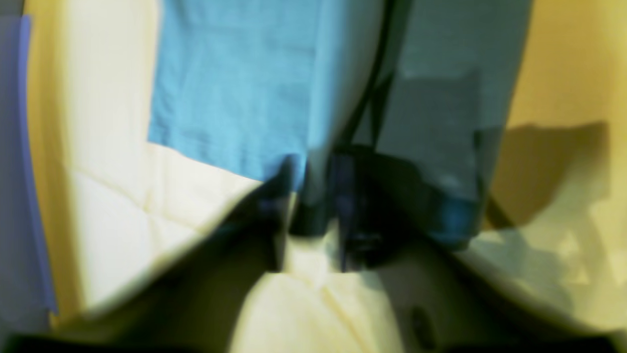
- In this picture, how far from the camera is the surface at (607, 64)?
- It's about 10.1 centimeters away.
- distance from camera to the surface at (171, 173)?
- Roughly 25.7 centimeters from the viewpoint.
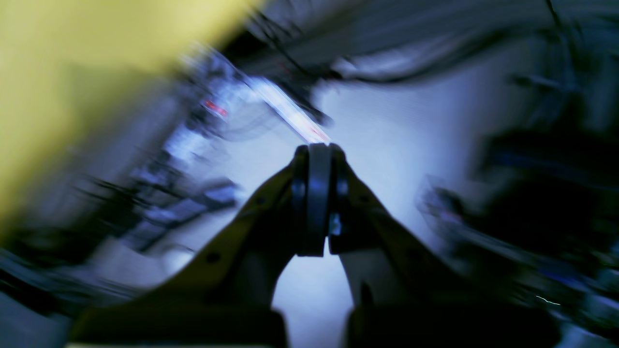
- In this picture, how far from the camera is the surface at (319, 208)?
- It's about 9.4 centimeters away.
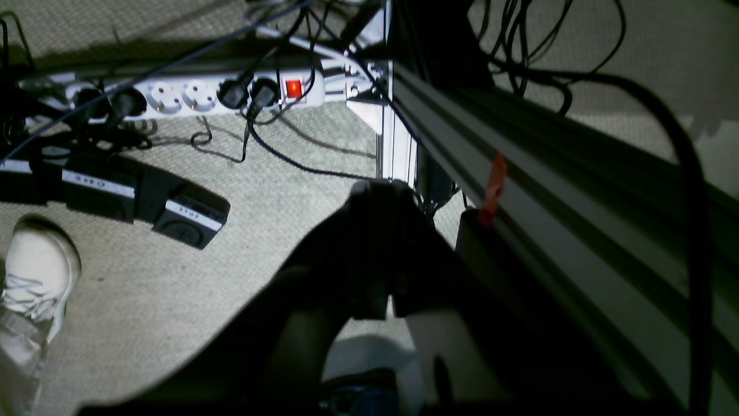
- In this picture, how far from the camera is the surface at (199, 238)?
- It's about 61.8 centimeters away.
